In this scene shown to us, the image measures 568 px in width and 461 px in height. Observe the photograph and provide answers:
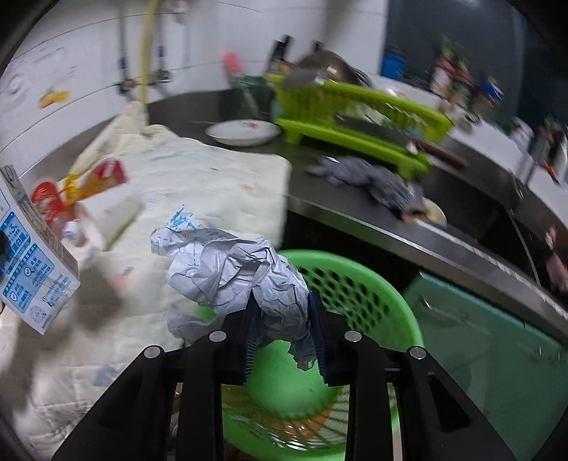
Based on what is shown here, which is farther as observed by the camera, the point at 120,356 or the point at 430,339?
the point at 430,339

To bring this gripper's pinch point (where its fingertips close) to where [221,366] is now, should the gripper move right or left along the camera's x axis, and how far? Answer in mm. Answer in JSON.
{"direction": "left", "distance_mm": 22}

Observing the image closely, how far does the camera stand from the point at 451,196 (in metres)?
0.576

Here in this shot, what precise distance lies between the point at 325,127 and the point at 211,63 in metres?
0.487

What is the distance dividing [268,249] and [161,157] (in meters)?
0.458

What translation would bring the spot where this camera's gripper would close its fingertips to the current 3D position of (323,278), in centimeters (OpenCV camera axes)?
(5.9, 1.7, 18.5)

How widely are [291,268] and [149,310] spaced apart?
216 mm

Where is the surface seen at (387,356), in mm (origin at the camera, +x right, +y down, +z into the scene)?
(39, 43, 66)

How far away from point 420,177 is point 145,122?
0.768 meters

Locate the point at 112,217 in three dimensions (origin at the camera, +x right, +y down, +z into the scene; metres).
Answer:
(-0.218, -0.030, 0.216)

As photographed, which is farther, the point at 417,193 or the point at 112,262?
the point at 417,193

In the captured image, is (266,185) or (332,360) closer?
(332,360)

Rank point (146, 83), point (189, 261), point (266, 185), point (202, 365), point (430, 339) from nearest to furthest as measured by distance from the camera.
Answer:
point (202, 365), point (189, 261), point (266, 185), point (430, 339), point (146, 83)

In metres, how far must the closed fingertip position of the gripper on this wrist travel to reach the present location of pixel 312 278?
0.193

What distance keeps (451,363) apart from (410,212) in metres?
0.467

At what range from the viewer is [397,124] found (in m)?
0.361

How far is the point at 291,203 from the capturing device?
35.1 cm

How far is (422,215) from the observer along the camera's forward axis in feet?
1.034

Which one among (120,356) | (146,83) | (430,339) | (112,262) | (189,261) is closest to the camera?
(189,261)

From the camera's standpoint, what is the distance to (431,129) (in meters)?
0.332

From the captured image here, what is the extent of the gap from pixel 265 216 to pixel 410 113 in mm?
360

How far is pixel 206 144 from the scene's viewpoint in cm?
50.1

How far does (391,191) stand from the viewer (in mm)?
329

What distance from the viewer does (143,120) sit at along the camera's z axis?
0.463 meters

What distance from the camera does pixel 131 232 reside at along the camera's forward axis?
0.251 m

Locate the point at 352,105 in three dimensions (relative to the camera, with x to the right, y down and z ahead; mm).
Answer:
(148, -290, 382)

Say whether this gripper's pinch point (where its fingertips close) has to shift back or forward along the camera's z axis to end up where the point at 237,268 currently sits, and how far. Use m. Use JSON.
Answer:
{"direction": "back", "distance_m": 0.021}
